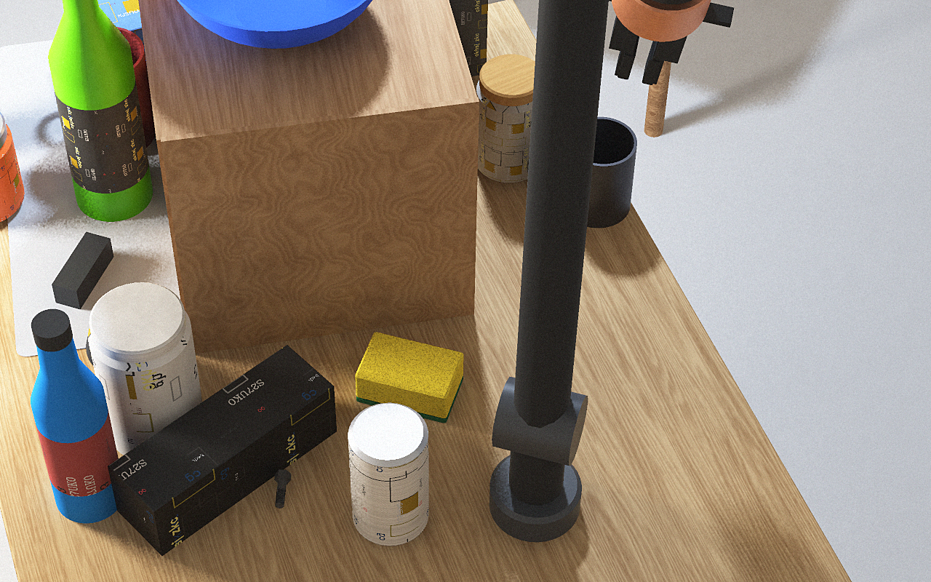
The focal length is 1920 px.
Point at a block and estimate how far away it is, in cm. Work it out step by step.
Position in the image: (82, 270)
Opposite edges: (67, 260), (98, 280)
Size in the image = sqrt((98 - 67)**2 + (280 - 260)**2) = 37 px
True size ~ 3.4 cm
Depth = focal length * true size / size in the image = 1920 * 3.4 / 37 = 176.4 cm
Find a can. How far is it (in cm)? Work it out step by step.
Position in the image: (389, 473)
Opposite edges: (349, 475), (427, 474)
Size in the image = sqrt((427 - 349)**2 + (475 - 474)**2) = 78 px
True size ~ 6.4 cm
Depth = focal length * true size / size in the image = 1920 * 6.4 / 78 = 157.5 cm
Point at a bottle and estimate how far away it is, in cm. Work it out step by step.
Position in the image: (72, 423)
Opposite edges: (35, 424), (106, 406)
Size in the image = sqrt((106 - 35)**2 + (424 - 406)**2) = 73 px
True size ~ 5.9 cm
Depth = focal length * true size / size in the image = 1920 * 5.9 / 73 = 155.2 cm
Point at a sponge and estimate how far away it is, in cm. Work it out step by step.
Position in the image: (409, 375)
Opposite edges: (360, 364), (458, 389)
Size in the image = sqrt((458 - 360)**2 + (389 - 364)**2) = 101 px
True size ~ 9.1 cm
Depth = focal length * true size / size in the image = 1920 * 9.1 / 101 = 173.0 cm
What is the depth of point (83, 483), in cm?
161.1
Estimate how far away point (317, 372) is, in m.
1.68
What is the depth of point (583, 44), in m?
1.26
